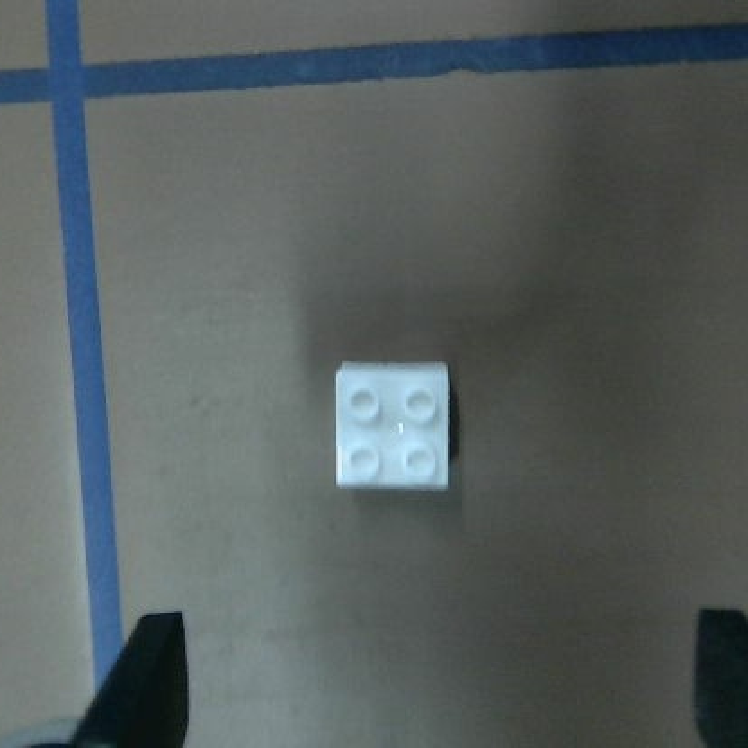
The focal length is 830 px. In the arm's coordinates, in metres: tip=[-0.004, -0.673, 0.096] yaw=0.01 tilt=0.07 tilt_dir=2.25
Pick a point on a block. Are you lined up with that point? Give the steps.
Block: at (389, 405)
Spot straight below the gripper: (438, 489)
Offset right in the image ≈ -0.014 m
Offset up in the image ≈ 0.029 m
Image right, in the arm's axes = (cos(yaw), sin(yaw)) = (cos(0.01), sin(0.01)) = (1.000, 0.010)
Image up, in the arm's axes = (-sin(yaw), cos(yaw)) = (-0.010, 1.000)
Move = offset right × image right + offset up × image up = -0.014 × (1.000, 0.010) + 0.029 × (-0.010, 1.000) = (-0.014, 0.029) m
New position = tip + move = (-0.004, -0.673) + (-0.014, 0.029) = (-0.018, -0.644) m
Distance to move = √((-0.014)² + 0.029²) = 0.032 m
Lined up (within 0.02 m)? 0.032 ≥ 0.02, so no
